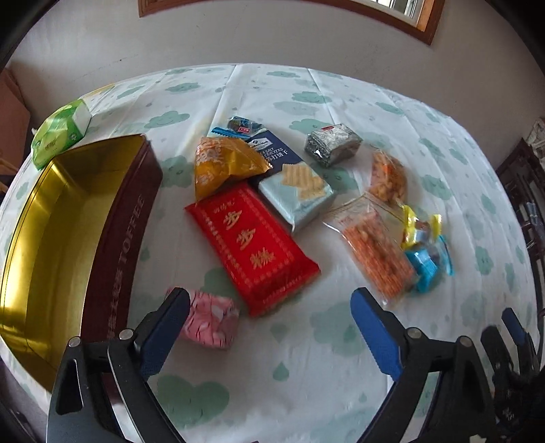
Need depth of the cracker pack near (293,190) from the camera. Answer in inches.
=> I'd say 6.9 inches.
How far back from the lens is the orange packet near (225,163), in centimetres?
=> It's 16.6 centimetres away.
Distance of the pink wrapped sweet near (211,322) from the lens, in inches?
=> Its depth is about 4.5 inches.
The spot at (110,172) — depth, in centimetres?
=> It's roughly 19.1 centimetres from the lens.
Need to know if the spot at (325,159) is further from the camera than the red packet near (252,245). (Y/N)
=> Y
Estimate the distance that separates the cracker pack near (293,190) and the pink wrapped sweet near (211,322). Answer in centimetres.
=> Straight line: 12.2 centimetres.
